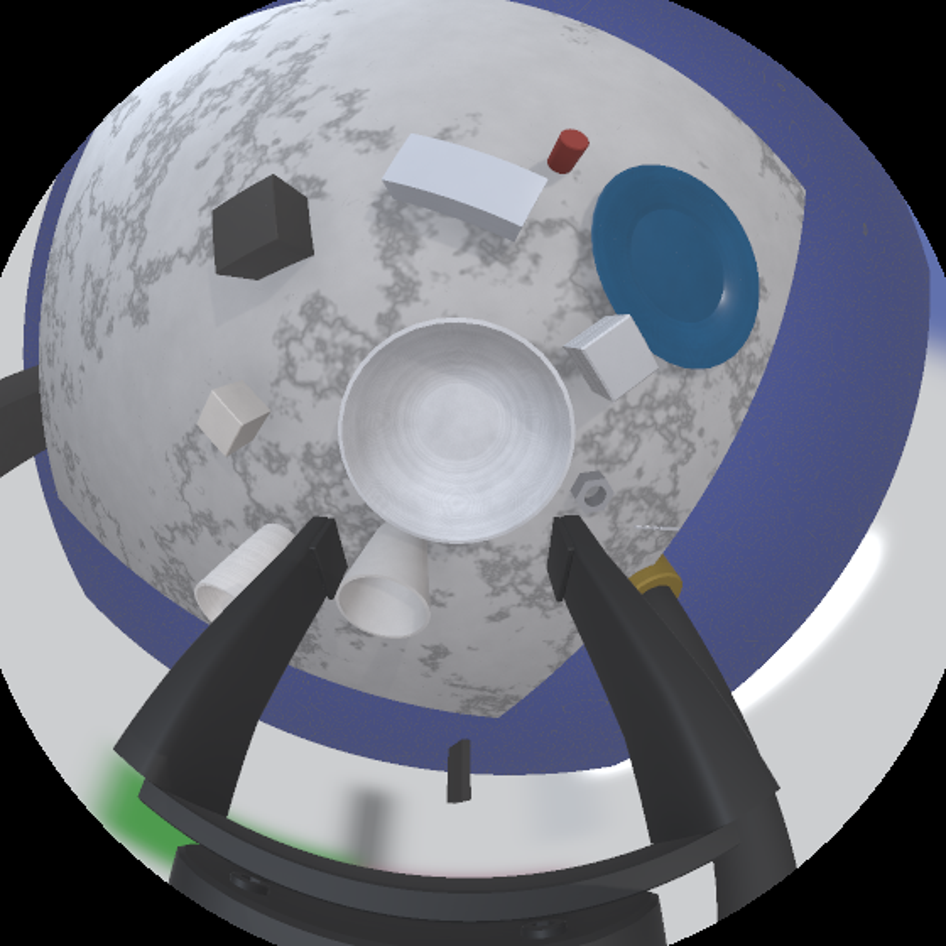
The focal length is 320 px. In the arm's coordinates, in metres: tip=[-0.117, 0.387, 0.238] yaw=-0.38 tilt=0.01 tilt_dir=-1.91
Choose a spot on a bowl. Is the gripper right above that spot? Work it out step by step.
Bowl: at (456, 429)
Going straight down, the gripper lands at: (457, 424)
Gap right in the image ≈ 0.000 m
Gap up in the image ≈ -0.004 m
Image right, in the arm's axes = (cos(yaw), sin(yaw)) = (cos(-0.38), sin(-0.38)) = (0.929, -0.371)
Image up, in the arm's axes = (-sin(yaw), cos(yaw)) = (0.371, 0.929)
Move = gap right * image right + gap up * image up = 0.000 * (0.929, -0.371) + (-0.004) * (0.371, 0.929) = (-0.001, -0.004) m
New position = tip + move = (-0.117, 0.387) + (-0.001, -0.004) = (-0.118, 0.383) m
Distance to move = sqrt((-0.001)^2 + (-0.004)^2) = 0.004 m
Lined up (within 0.02 m)? 0.004 < 0.02, so yes
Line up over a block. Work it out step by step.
Block: at (612, 357)
Going straight down, the gripper lands at: (457, 424)
Gap right in the image ≈ 0.105 m
Gap up in the image ≈ 0.059 m
Image right, in the arm's axes = (cos(yaw), sin(yaw)) = (cos(-0.38), sin(-0.38)) = (0.929, -0.371)
Image up, in the arm's axes = (-sin(yaw), cos(yaw)) = (0.371, 0.929)
Move = gap right * image right + gap up * image up = 0.105 * (0.929, -0.371) + 0.059 * (0.371, 0.929) = (0.119, 0.016) m
New position = tip + move = (-0.117, 0.387) + (0.119, 0.016) = (0.002, 0.403) m
Distance to move = sqrt(0.119^2 + 0.016^2) = 0.120 m
Already lined up (within 0.02 m)? 0.120 >= 0.02, so no
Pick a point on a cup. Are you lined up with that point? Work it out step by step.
Cup: at (386, 597)
Going straight down, the gripper lands at: (457, 424)
Gap right in the image ≈ -0.068 m
Gap up in the image ≈ -0.145 m
Image right, in the arm's axes = (cos(yaw), sin(yaw)) = (cos(-0.38), sin(-0.38)) = (0.929, -0.371)
Image up, in the arm's axes = (-sin(yaw), cos(yaw)) = (0.371, 0.929)
Move = gap right * image right + gap up * image up = -0.068 * (0.929, -0.371) + (-0.145) * (0.371, 0.929) = (-0.117, -0.109) m
New position = tip + move = (-0.117, 0.387) + (-0.117, -0.109) = (-0.234, 0.278) m
Distance to move = sqrt((-0.117)^2 + (-0.109)^2) = 0.160 m
Lined up (within 0.02 m)? 0.160 >= 0.02, so no
